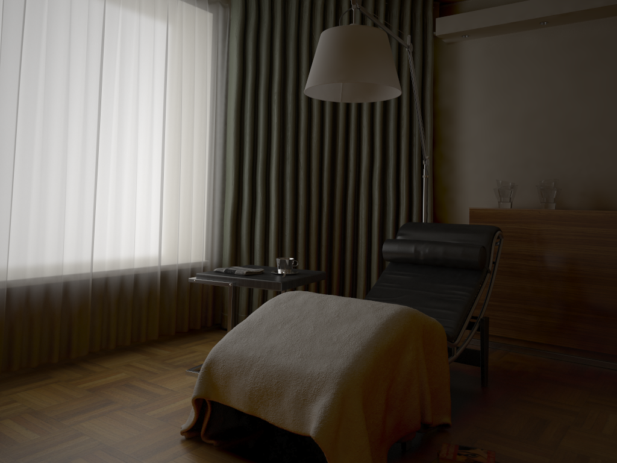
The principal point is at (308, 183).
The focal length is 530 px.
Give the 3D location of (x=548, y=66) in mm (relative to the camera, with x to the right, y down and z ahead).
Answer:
(1666, -817, 3702)

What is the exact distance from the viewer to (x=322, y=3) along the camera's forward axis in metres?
3.84

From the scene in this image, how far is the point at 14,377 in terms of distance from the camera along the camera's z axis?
2.64m

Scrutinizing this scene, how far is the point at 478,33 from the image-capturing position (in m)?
3.88

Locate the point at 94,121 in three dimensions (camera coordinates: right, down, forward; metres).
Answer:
(-1.19, -0.35, 2.96)

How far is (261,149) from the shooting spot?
373cm

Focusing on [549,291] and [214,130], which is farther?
[214,130]

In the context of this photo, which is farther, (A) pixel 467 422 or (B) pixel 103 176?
(B) pixel 103 176

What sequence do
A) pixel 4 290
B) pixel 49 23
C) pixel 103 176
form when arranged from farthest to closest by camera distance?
1. pixel 103 176
2. pixel 49 23
3. pixel 4 290

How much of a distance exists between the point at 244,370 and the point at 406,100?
261 centimetres

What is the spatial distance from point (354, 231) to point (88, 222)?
1.87 m

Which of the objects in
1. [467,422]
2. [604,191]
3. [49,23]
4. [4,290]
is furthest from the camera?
[604,191]

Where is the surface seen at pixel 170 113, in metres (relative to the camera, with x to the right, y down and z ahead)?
(-0.88, -0.45, 3.42)

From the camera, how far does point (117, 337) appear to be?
309 cm

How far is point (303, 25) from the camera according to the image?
3823 mm

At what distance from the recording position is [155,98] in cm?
330

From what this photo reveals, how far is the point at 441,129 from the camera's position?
4.14m

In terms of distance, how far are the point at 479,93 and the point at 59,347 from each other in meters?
3.23

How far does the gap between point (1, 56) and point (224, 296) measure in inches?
79.3

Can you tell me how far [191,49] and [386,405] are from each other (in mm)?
2607

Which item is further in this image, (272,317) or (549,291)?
(549,291)

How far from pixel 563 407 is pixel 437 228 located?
1091mm

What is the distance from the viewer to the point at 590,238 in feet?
10.2
